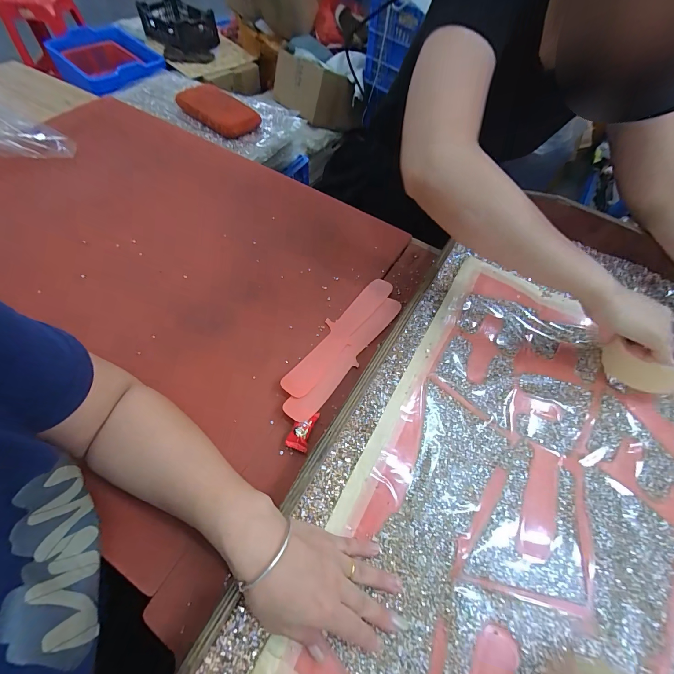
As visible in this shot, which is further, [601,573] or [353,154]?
[353,154]

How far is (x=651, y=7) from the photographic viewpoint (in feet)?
1.234

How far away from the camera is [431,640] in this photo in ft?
0.924

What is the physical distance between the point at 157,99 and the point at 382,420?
129.1cm

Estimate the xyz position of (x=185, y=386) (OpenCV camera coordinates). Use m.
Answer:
(-0.192, 0.063, 0.396)

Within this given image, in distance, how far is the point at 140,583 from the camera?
30.0 centimetres

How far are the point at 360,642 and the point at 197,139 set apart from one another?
2.841 ft

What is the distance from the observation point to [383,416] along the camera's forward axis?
1.225ft

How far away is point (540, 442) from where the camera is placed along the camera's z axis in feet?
1.232

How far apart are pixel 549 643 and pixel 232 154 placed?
2.833 feet

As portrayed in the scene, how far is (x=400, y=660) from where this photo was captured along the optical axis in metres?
0.275

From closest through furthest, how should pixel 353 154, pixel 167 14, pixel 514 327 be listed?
1. pixel 514 327
2. pixel 353 154
3. pixel 167 14

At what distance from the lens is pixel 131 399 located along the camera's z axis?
0.310m

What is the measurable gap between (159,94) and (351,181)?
843 mm

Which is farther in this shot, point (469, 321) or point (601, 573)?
point (469, 321)

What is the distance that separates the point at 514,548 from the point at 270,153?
1056 millimetres

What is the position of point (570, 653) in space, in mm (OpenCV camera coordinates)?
(211, 287, 282)

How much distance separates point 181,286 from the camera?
0.481m

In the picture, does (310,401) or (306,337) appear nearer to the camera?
(310,401)

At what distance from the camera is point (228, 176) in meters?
0.639

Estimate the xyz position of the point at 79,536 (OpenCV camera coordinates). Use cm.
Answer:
(-21.9, 17.0, 26.6)

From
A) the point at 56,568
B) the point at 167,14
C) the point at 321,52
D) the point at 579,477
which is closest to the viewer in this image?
the point at 56,568

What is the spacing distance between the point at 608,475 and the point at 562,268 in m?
0.247
